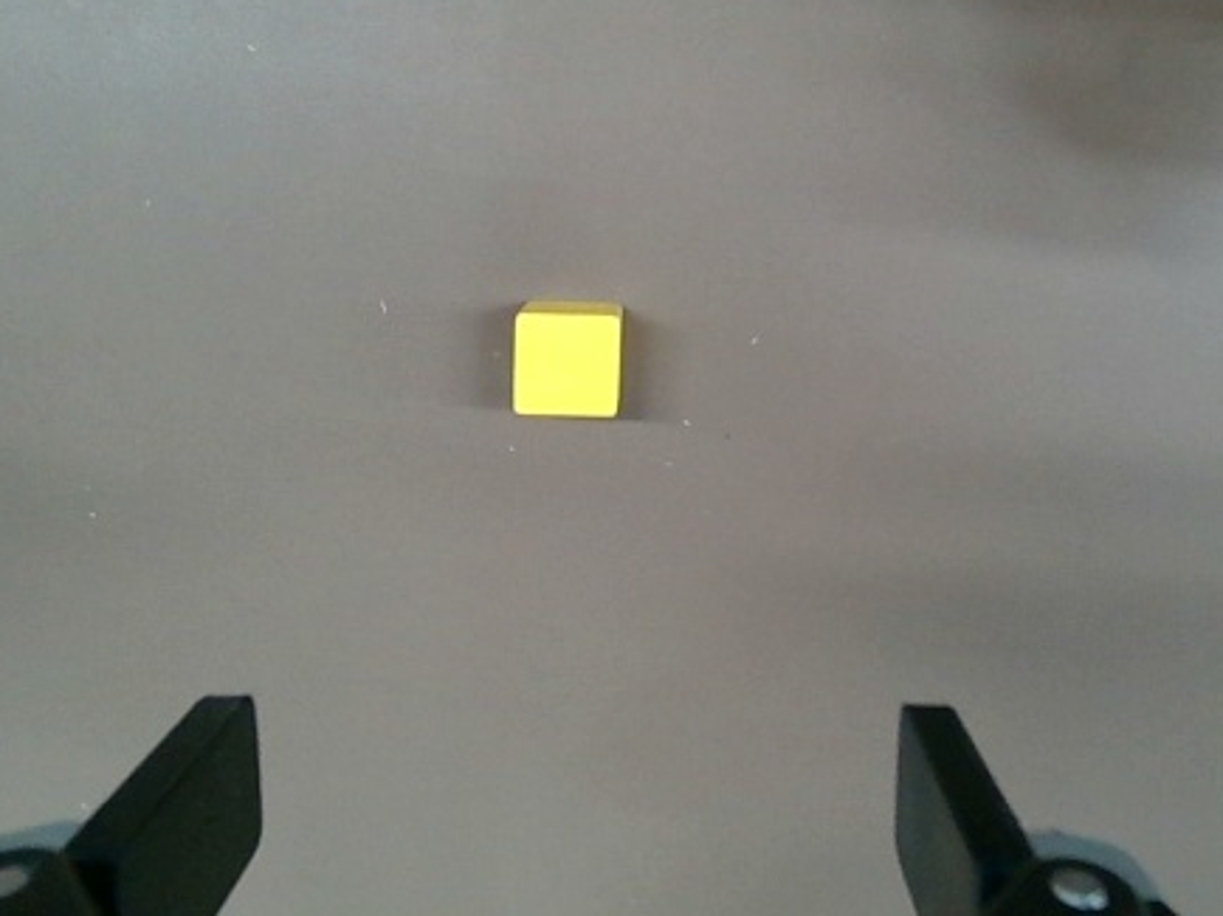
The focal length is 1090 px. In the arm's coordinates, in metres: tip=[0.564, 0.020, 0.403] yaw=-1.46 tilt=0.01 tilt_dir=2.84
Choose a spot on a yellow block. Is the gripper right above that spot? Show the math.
Yellow block: pixel (570, 342)
Spot straight below the gripper: (634, 353)
Error right in the picture ≈ -0.029 m
Error up in the picture ≈ 0.012 m
Picture right, in the arm's axes = (cos(yaw), sin(yaw)) = (cos(-1.46), sin(-1.46)) = (0.111, -0.994)
Picture up, in the arm's axes = (-sin(yaw), cos(yaw)) = (0.994, 0.111)
Move = error right × picture right + error up × picture up = -0.029 × (0.111, -0.994) + 0.012 × (0.994, 0.111) = (0.009, 0.030) m
New position = tip + move = (0.564, 0.020) + (0.009, 0.030) = (0.573, 0.050) m
Distance to move = √(0.009² + 0.030²) = 0.031 m
Lined up (within 0.02 m)? 0.031 ≥ 0.02, so no
